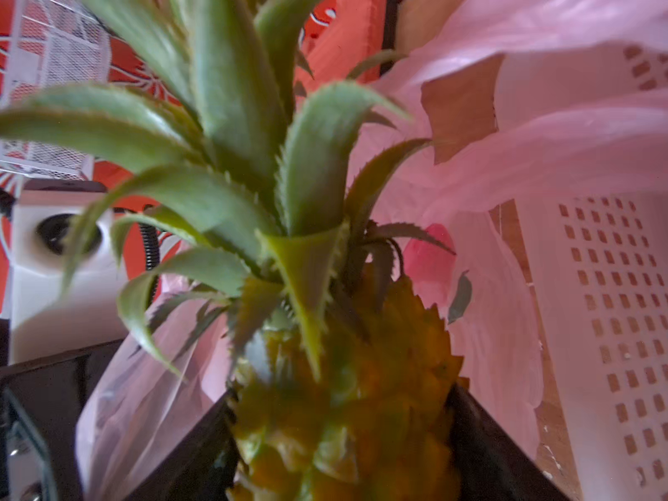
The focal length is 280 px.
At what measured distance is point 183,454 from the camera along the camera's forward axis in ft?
0.229

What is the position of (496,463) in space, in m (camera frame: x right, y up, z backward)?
(0.039, -0.048, -0.067)

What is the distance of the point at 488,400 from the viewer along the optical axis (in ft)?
0.674

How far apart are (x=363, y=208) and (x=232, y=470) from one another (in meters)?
0.084

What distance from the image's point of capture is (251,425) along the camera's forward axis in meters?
0.069

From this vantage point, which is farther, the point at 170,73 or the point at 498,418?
the point at 498,418

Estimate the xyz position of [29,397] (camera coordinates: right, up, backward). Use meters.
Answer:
(-0.130, -0.059, -0.128)

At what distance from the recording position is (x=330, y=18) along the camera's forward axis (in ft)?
1.522

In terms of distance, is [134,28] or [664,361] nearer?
[134,28]

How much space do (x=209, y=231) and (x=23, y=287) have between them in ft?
0.399

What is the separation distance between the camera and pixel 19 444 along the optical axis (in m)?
0.127

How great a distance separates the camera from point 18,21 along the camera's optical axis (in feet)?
1.337

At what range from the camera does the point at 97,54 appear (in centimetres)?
45.6

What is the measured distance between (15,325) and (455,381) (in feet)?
0.615

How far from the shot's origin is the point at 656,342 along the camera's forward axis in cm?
13.4

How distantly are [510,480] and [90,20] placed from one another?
26.94 inches

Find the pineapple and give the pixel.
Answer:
(345, 390)

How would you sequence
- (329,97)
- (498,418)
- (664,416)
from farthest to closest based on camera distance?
(498,418) → (664,416) → (329,97)
